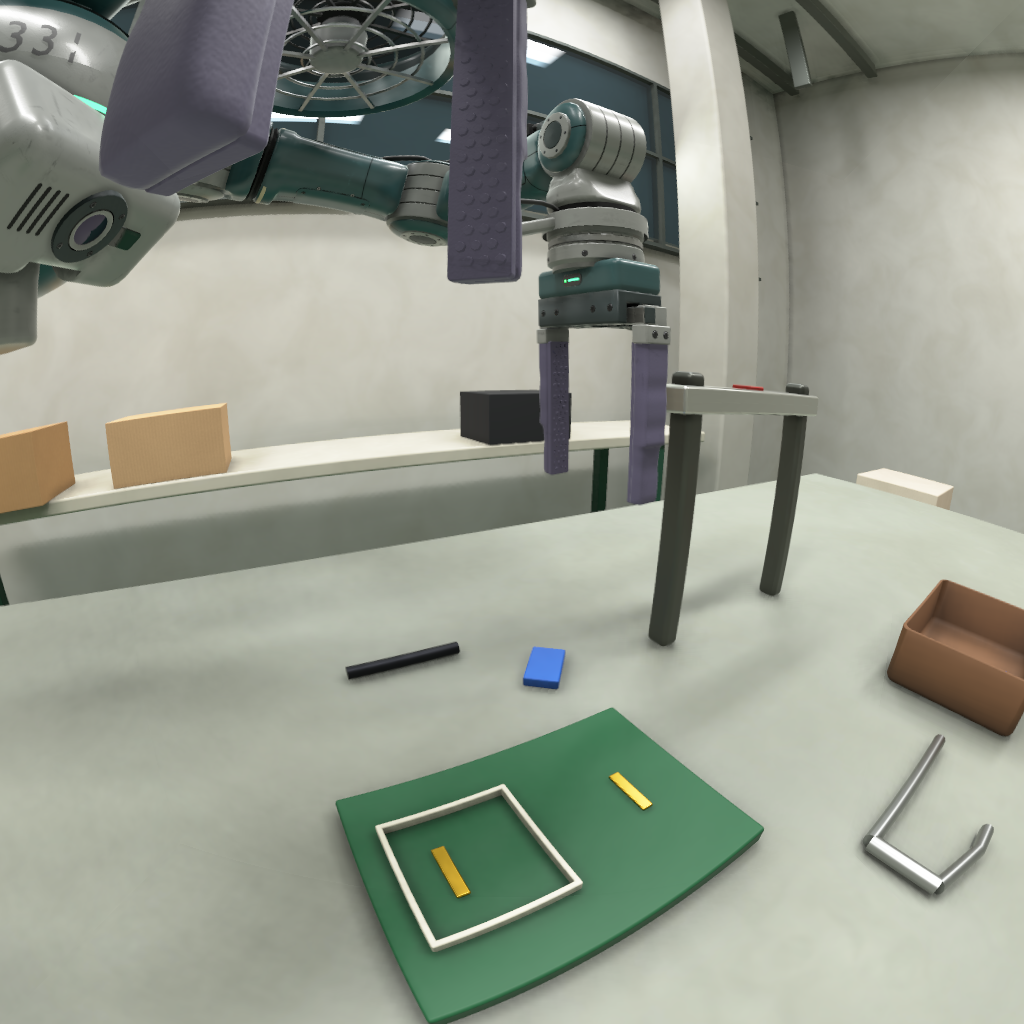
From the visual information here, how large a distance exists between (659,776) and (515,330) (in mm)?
2466

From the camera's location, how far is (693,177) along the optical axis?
2.153m

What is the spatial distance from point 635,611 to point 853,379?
3975 mm

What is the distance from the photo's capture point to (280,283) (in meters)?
1.831

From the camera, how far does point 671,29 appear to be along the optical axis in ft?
6.117

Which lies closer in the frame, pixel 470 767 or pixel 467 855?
pixel 467 855

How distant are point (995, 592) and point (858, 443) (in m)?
3.624

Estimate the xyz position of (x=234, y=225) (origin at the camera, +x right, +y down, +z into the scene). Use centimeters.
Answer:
(-121.0, -124.9, 164.6)

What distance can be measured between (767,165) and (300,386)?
4114mm

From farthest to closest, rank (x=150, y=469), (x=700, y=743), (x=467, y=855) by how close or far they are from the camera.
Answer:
(x=150, y=469) → (x=700, y=743) → (x=467, y=855)

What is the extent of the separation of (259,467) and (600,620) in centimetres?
129.6

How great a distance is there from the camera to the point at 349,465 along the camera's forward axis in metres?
1.486

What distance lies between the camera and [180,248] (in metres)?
1.557

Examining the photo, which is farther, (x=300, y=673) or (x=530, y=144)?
(x=300, y=673)

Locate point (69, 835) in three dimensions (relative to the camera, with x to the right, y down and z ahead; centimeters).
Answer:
(-24.6, 18.0, 14.9)

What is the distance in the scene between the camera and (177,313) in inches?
64.55

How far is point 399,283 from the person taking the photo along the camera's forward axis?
2.091 meters

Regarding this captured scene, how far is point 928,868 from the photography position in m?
0.139

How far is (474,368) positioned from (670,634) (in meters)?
2.199

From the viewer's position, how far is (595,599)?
0.471 metres

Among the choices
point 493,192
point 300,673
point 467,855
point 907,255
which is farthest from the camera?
point 907,255

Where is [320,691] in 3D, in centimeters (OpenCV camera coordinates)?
(-13.8, 13.0, 32.0)

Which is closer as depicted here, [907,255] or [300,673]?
[300,673]
